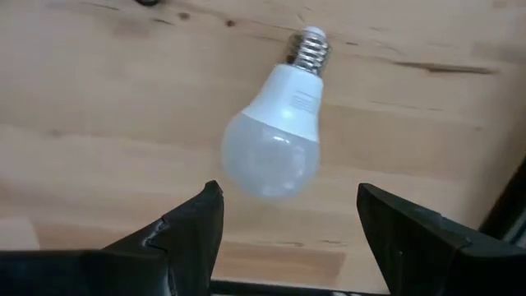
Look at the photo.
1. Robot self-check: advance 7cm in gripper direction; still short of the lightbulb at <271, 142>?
No.
